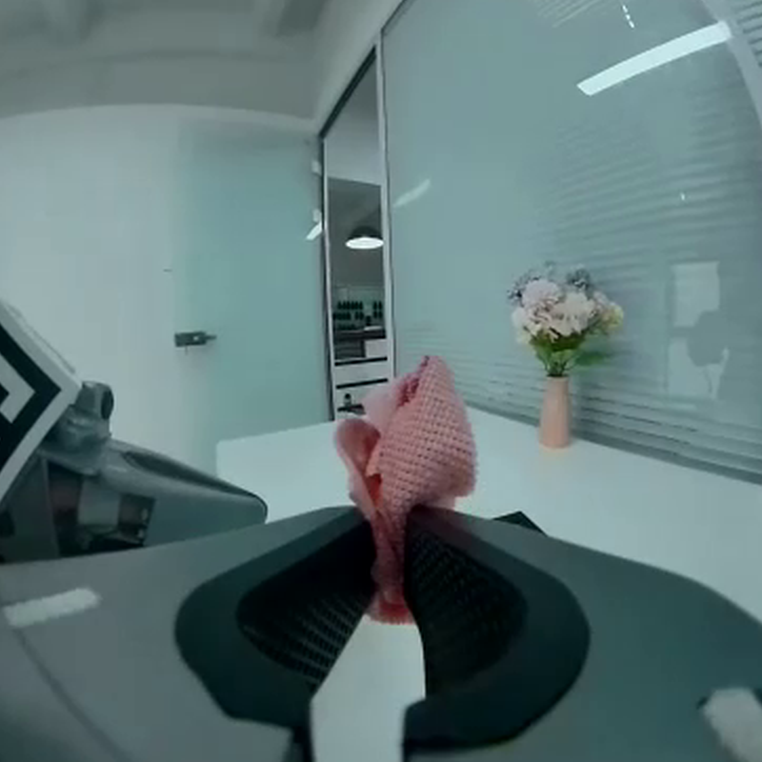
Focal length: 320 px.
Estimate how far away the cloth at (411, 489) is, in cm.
11.0
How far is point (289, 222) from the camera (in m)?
1.928
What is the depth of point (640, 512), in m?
0.300
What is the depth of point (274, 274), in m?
1.889
